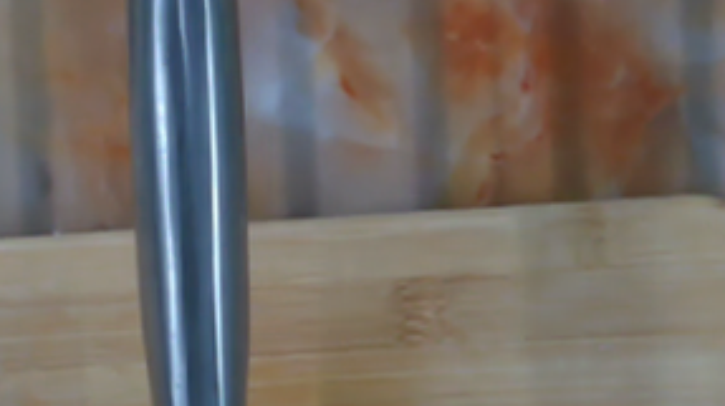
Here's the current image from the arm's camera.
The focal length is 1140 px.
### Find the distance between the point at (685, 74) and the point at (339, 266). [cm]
About 12.1 centimetres.

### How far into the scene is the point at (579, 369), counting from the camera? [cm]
About 33.4 centimetres.

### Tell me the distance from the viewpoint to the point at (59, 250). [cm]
About 31.9 centimetres.

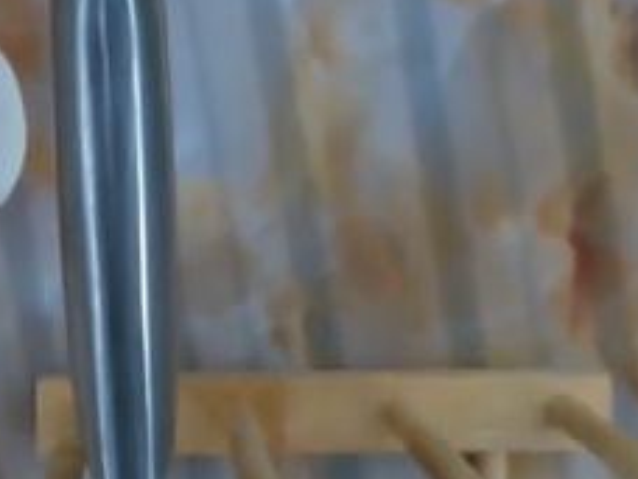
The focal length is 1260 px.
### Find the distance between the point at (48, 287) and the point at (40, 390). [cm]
About 3.0 centimetres.

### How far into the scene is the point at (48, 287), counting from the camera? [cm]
About 35.1 centimetres.

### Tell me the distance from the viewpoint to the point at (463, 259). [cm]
About 36.5 centimetres.

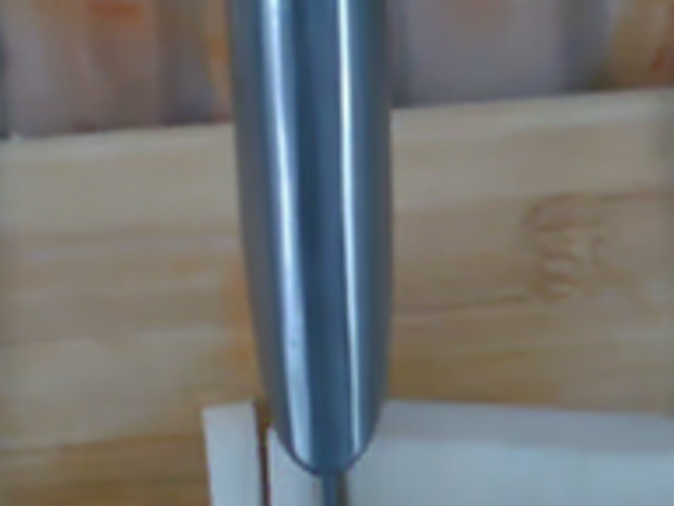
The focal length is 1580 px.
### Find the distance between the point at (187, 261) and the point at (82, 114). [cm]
About 4.0 centimetres.

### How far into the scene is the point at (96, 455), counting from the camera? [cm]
About 30.2 centimetres.

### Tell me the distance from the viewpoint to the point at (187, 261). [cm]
About 30.0 centimetres.

